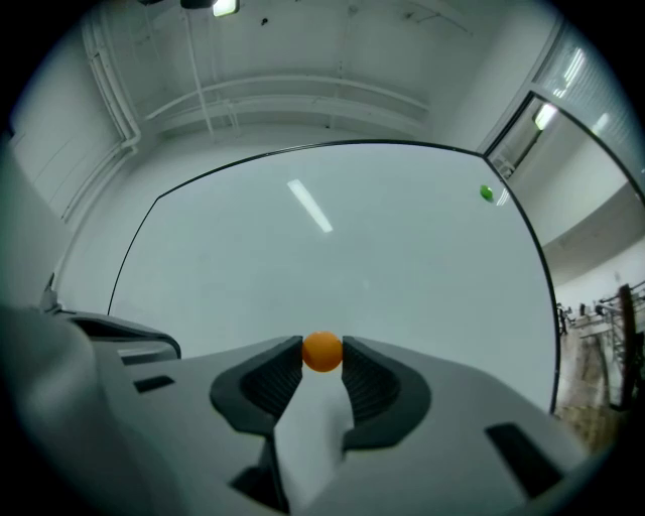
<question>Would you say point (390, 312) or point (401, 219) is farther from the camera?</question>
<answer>point (401, 219)</answer>
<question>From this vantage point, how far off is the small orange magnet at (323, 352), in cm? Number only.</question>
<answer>9.7</answer>
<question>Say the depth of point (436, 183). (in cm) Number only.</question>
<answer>21.0</answer>
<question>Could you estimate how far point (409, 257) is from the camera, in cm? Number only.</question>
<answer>16.9</answer>
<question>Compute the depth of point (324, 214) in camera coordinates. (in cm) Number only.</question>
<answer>21.7</answer>
